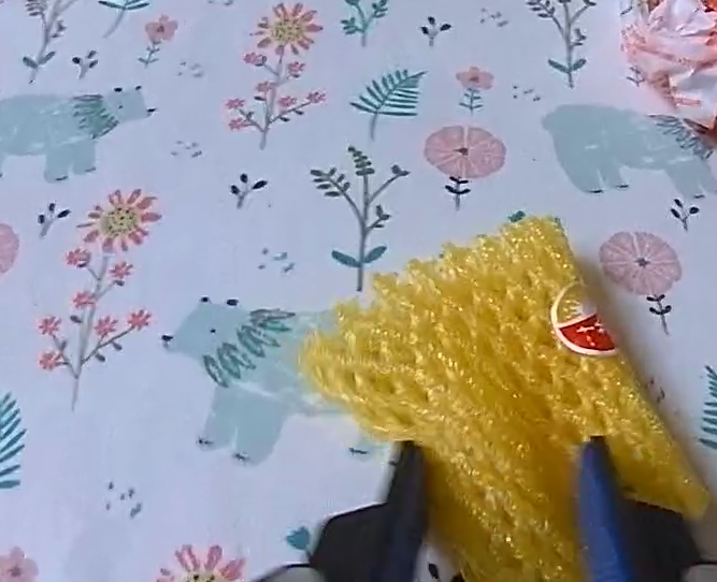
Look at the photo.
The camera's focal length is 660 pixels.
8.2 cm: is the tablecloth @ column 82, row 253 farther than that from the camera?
yes
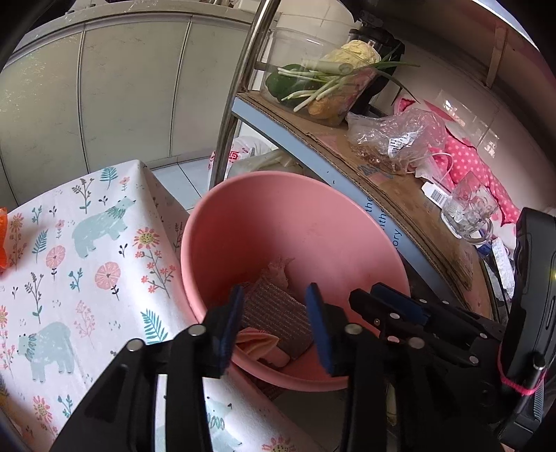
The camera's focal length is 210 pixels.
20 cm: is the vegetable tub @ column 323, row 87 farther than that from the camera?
yes
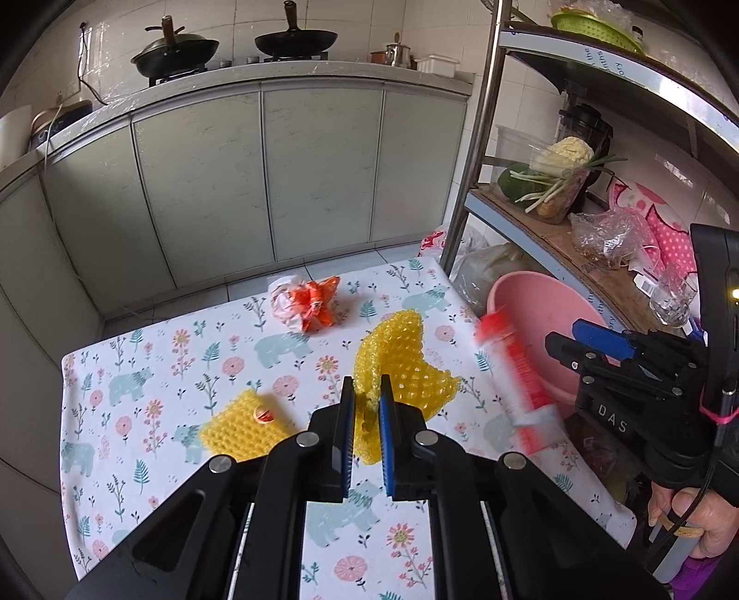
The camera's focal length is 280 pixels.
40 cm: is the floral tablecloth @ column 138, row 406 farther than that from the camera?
no
